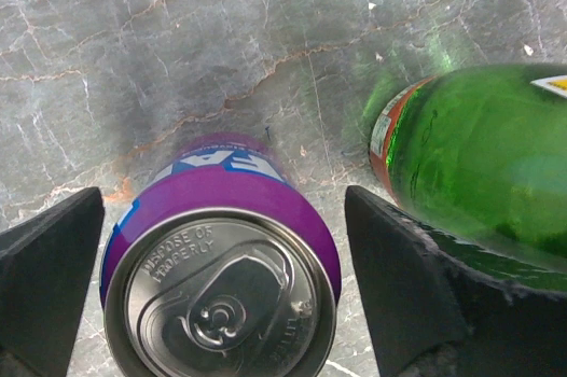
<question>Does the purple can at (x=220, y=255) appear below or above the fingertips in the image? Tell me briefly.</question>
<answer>In the image, the purple can at (x=220, y=255) is below the fingertips.</answer>
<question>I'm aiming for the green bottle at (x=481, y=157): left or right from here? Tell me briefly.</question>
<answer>Going by the photo, right.</answer>
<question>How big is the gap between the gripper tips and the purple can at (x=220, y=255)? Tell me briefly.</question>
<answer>That's about 2.1 inches.</answer>
